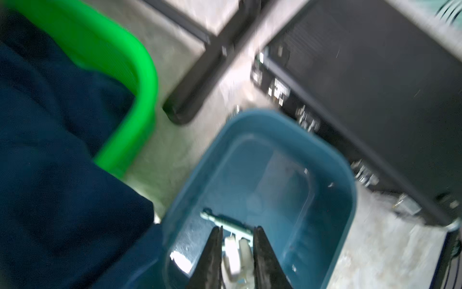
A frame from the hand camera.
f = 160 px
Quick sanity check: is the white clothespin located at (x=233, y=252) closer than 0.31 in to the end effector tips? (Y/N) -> N
